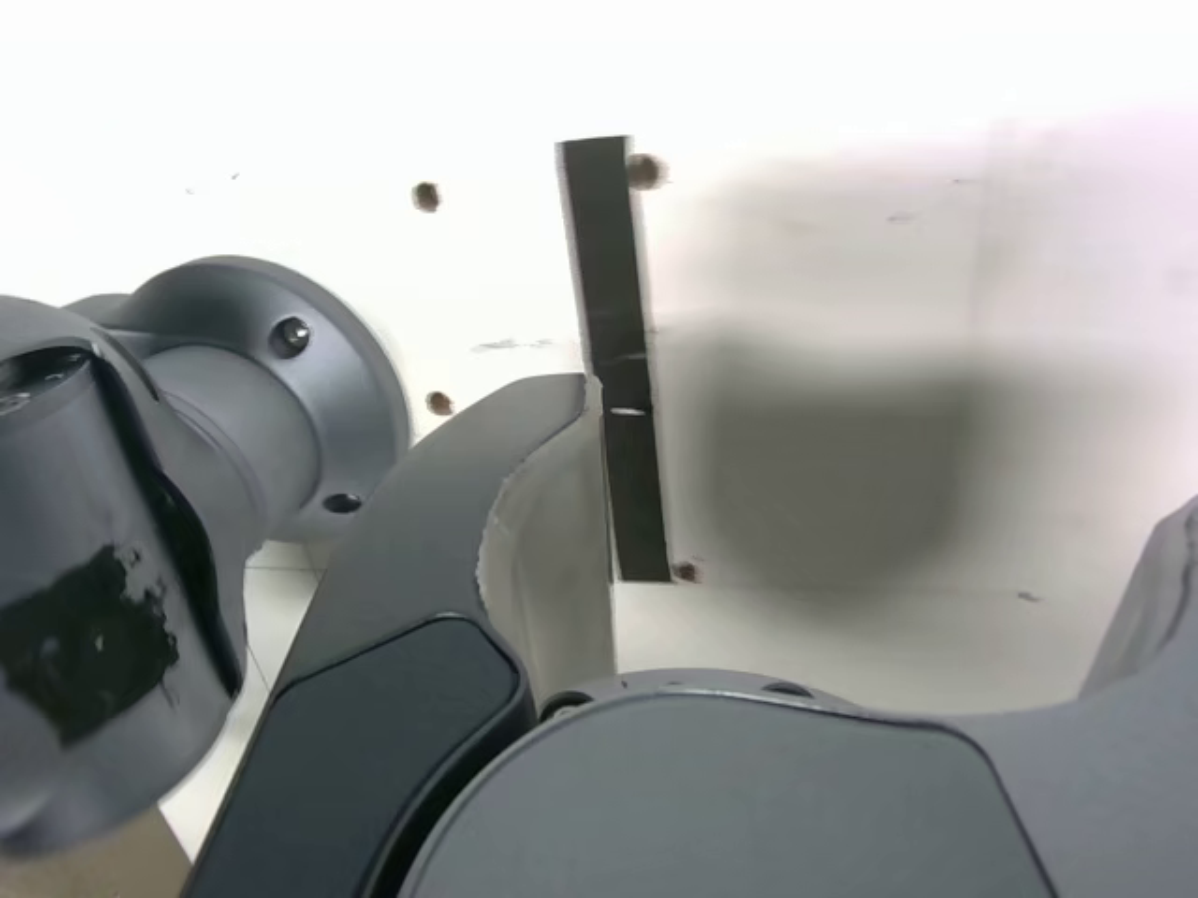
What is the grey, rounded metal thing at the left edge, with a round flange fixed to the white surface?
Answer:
Part of a robot arm
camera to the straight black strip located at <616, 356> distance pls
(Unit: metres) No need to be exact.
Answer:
0.23
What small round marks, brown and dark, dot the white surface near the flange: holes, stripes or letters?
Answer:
Holes
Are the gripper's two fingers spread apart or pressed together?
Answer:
The gripper's fingers are spread apart.
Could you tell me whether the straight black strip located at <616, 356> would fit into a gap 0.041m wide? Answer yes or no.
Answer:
yes
